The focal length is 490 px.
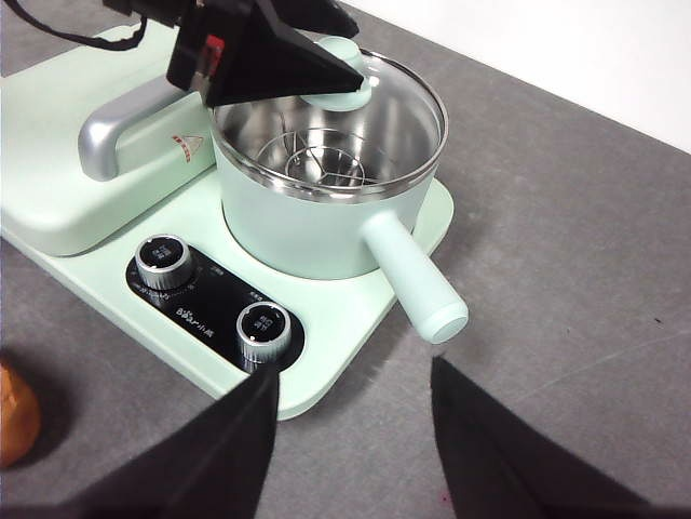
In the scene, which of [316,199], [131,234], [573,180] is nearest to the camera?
[316,199]

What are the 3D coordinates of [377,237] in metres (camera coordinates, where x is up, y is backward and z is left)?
(0.013, -0.303, -0.014)

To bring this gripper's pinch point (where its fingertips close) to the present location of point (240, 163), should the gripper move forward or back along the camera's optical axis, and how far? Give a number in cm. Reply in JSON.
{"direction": "forward", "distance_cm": 16.7}

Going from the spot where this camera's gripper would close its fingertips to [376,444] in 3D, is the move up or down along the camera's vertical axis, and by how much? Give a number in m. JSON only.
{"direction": "down", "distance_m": 0.100}

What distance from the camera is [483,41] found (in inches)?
26.38

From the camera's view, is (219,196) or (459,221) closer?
(219,196)

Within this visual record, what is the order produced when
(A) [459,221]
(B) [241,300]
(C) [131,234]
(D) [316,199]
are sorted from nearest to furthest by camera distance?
(D) [316,199] → (B) [241,300] → (C) [131,234] → (A) [459,221]

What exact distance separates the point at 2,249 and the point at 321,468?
307 millimetres

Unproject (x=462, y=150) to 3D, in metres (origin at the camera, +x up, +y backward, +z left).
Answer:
(0.122, -0.554, -0.123)

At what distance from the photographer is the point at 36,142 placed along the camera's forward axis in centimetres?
34.6

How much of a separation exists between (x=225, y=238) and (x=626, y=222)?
0.413 metres

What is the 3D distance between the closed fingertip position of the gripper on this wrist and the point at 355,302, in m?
0.218

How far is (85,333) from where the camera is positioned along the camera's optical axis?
1.178 feet

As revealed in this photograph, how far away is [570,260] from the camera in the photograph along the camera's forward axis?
1.543 ft

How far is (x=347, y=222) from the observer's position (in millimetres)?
300

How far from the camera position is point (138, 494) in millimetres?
69

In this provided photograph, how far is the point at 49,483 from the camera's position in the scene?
0.973ft

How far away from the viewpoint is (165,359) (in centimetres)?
31.1

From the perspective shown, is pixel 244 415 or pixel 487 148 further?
pixel 487 148

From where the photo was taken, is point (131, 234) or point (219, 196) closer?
point (131, 234)

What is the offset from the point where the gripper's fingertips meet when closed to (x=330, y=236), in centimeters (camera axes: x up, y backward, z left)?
(4.3, -18.5, 1.6)

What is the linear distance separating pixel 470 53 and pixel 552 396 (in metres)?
0.503

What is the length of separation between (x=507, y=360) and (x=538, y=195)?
212mm

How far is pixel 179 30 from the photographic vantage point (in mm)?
252

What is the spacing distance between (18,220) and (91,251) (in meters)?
0.046

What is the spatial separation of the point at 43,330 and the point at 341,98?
0.271 metres

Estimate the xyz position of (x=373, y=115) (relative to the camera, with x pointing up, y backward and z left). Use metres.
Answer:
(0.106, -0.362, -0.014)
